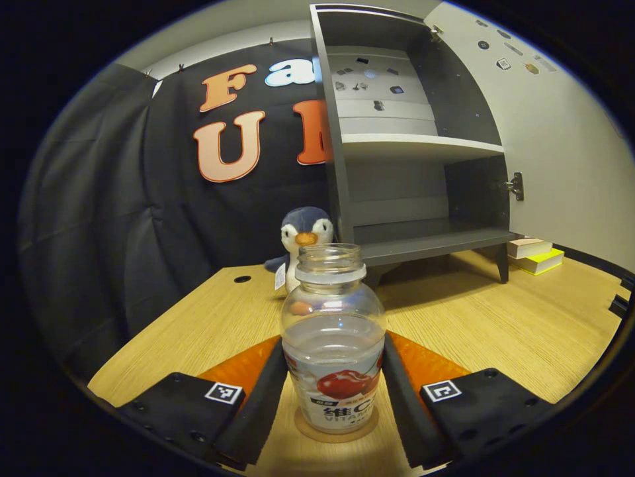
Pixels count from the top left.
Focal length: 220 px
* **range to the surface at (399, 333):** 29.3 centimetres
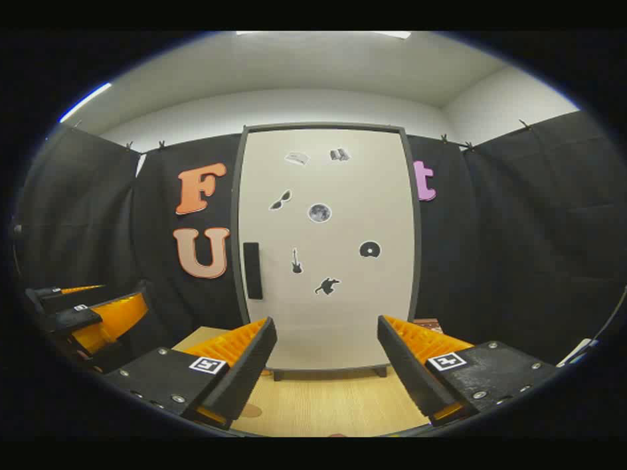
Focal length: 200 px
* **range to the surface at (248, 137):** 37.4 centimetres
